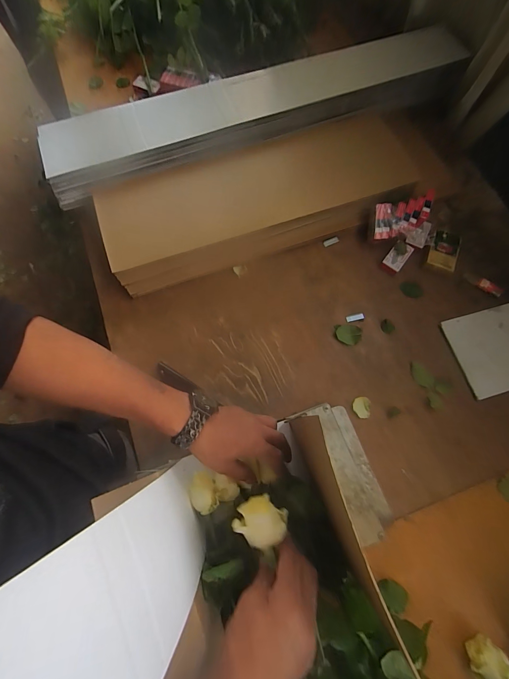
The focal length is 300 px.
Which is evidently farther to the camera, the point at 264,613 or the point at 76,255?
the point at 76,255

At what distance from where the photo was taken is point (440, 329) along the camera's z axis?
0.580 m

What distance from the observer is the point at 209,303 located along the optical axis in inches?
23.18

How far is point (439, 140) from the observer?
2.494 feet

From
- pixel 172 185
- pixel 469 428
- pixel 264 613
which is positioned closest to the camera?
pixel 264 613

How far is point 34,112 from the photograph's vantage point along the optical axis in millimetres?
1585

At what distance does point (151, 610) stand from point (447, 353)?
59.0 cm

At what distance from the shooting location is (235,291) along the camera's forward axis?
0.597 metres

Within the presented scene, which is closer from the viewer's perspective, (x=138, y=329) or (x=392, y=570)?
(x=392, y=570)

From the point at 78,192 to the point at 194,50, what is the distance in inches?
17.92

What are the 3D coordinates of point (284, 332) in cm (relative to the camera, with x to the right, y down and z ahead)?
(5.9, -1.3, 57.9)

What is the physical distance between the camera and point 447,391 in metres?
0.540

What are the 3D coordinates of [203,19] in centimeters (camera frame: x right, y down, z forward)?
(-12.1, -75.5, 70.1)

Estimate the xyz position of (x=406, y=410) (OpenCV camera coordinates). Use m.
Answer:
(0.272, 0.127, 0.529)

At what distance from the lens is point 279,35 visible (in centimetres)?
68.9

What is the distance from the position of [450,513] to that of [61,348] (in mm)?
622

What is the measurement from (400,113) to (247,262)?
0.586 m

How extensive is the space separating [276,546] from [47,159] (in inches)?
29.60

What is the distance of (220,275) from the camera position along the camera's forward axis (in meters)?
0.604

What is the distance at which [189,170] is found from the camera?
607mm

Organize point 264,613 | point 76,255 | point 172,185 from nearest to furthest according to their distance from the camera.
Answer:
point 264,613 < point 172,185 < point 76,255

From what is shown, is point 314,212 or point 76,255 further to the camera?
point 76,255

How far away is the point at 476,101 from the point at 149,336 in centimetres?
88.1
